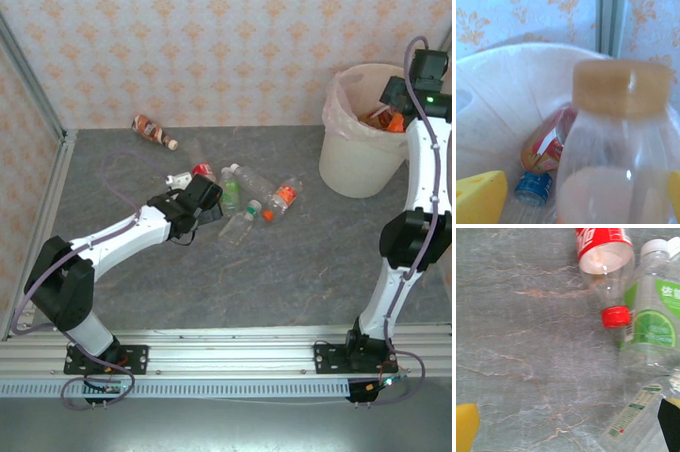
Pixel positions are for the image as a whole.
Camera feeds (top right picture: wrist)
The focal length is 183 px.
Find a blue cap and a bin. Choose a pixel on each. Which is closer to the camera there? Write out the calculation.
Blue cap: pixel (531, 187), depth ≈ 32.8 cm
Bin: pixel (496, 93), depth ≈ 22.5 cm
Comparison: 22.5 < 32.8
Closer: bin
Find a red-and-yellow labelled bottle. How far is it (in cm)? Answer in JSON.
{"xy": [545, 149], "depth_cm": 24.9}
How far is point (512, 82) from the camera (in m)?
0.222
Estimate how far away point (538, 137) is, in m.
0.271
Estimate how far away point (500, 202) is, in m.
0.088
